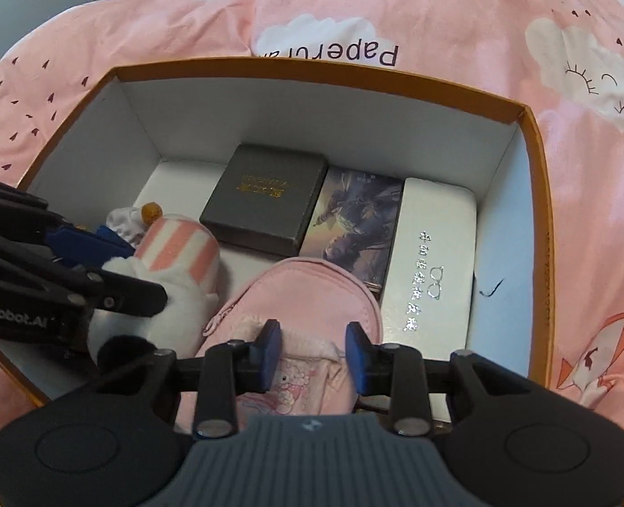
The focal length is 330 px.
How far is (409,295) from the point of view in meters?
0.195

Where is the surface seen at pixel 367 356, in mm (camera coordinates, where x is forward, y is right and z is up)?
(103, 18, -33)

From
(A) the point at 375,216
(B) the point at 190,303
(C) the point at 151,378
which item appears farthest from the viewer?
(A) the point at 375,216

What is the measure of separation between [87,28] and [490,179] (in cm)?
57.7

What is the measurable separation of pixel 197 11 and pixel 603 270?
528 mm

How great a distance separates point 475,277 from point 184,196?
0.242 m

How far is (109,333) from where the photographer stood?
14.4 cm

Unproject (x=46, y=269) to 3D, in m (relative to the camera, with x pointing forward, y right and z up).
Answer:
(0.098, -0.100, -0.006)

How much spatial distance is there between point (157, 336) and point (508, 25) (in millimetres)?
396

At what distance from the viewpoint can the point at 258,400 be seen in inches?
5.57

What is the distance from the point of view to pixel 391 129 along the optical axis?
20.4cm

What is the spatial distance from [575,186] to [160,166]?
360mm

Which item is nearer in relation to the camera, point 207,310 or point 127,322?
point 127,322

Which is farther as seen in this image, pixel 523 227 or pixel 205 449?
pixel 523 227

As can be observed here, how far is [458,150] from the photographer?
0.652 ft

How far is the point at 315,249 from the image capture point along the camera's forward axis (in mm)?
222

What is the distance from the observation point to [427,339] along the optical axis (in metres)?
0.183

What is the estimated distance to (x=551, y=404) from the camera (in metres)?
0.053

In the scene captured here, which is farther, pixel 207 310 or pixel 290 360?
pixel 207 310

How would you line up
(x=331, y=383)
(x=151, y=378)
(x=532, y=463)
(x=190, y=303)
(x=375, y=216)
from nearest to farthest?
(x=532, y=463)
(x=151, y=378)
(x=331, y=383)
(x=190, y=303)
(x=375, y=216)

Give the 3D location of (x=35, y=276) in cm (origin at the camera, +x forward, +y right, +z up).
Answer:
(9.0, -9.9, -0.8)

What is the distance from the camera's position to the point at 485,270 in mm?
190

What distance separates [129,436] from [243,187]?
0.678 feet
